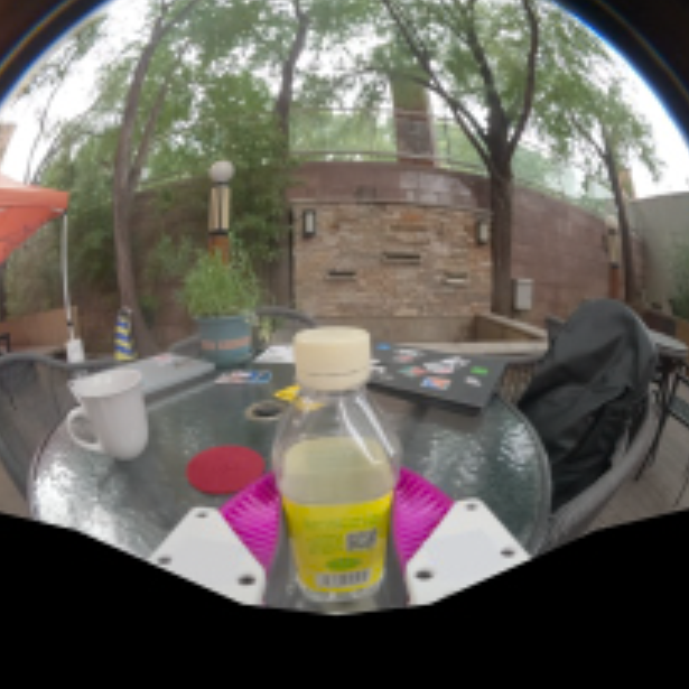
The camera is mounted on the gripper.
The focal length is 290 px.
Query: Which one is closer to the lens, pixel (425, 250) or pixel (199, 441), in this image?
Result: Pixel (199, 441)
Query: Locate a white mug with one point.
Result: (109, 418)
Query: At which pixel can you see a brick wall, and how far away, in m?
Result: (398, 243), 3.32 metres
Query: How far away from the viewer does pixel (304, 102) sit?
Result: 2.77 metres
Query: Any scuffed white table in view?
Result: No
